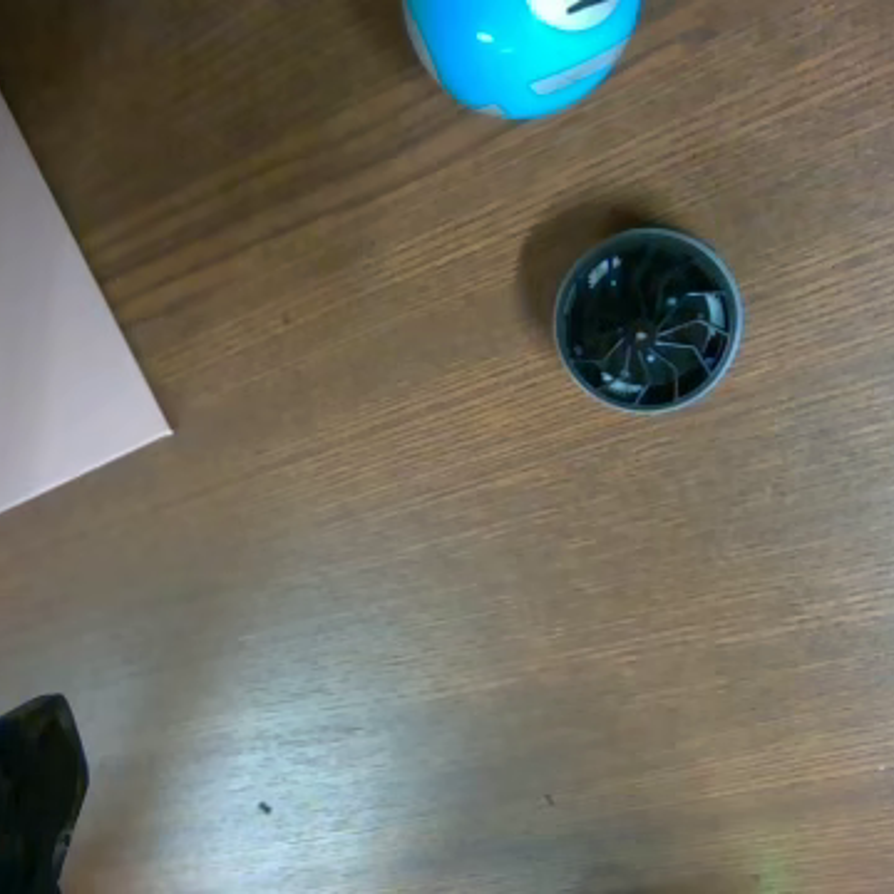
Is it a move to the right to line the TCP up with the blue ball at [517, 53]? yes
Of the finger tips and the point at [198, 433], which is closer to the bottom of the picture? the finger tips
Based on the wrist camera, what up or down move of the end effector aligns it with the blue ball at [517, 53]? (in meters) up by 0.076 m
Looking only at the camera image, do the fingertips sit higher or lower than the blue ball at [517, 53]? lower
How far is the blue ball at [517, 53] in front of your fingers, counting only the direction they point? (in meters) 0.142 m
